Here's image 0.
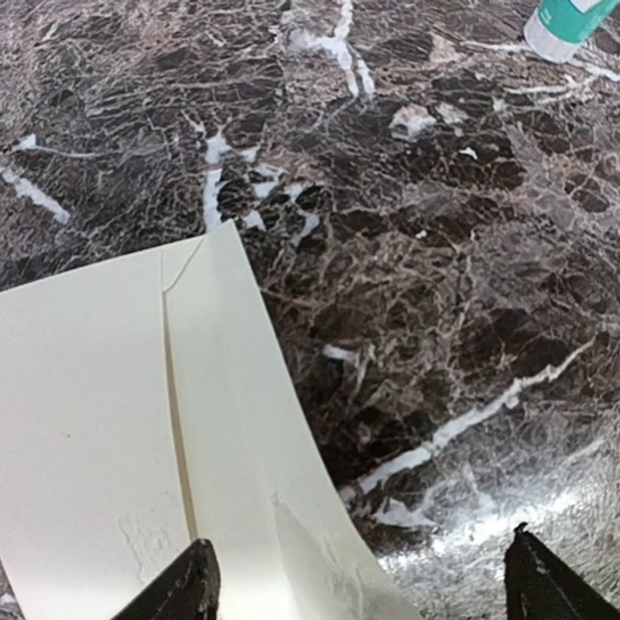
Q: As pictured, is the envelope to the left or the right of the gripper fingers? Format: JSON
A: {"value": "left"}
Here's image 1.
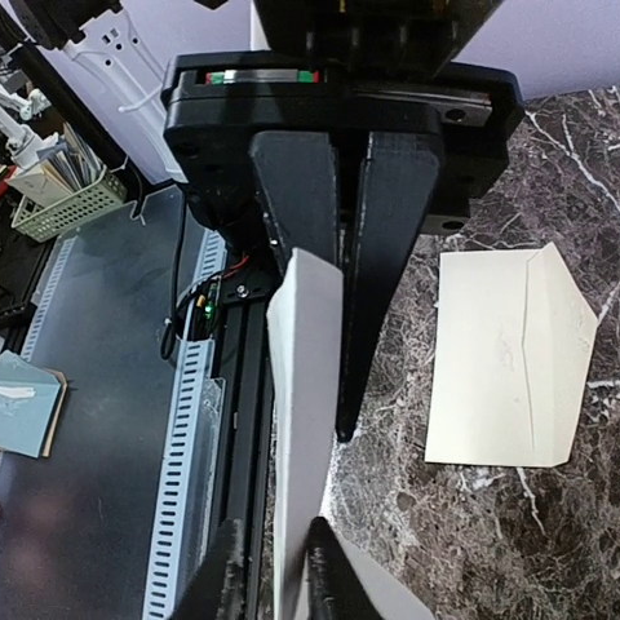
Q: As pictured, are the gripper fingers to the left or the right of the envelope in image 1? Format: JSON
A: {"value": "left"}
